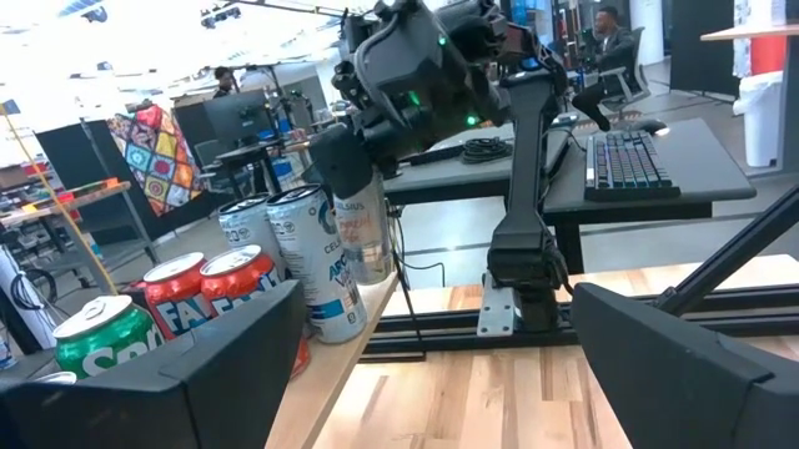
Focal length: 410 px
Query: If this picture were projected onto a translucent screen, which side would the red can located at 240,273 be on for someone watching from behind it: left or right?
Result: Right.
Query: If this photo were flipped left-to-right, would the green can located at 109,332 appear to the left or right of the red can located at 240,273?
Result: Right.
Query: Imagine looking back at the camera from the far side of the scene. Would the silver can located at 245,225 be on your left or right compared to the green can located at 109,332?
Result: Left.
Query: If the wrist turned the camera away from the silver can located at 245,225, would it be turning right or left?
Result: Right.
